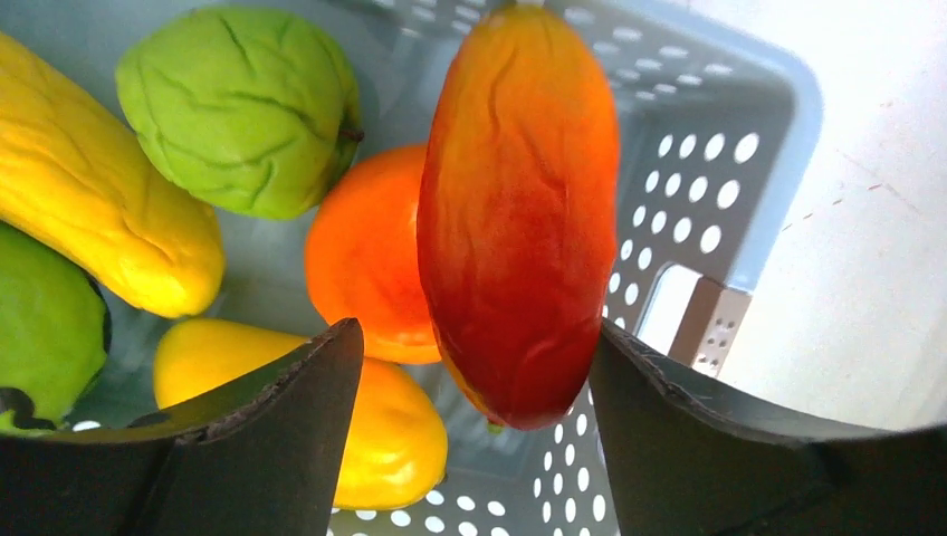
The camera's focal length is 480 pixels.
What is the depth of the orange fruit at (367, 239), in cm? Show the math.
Real size ≈ 6.7 cm
Opposite edges: (362, 161), (375, 357)
Size in the image = √((375 − 362)² + (357 − 161)²) = 196 px
Depth = focal length × real size ÷ size in the image = 480 × 6.7 ÷ 196 = 16.4 cm
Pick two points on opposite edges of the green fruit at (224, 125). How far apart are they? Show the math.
Real size ≈ 6.8 cm
Opposite edges: (159, 169), (340, 48)
Size in the image = √((340 − 159)² + (169 − 48)²) = 218 px
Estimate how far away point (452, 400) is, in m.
0.232
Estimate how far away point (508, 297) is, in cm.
10.1
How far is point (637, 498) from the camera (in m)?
0.103
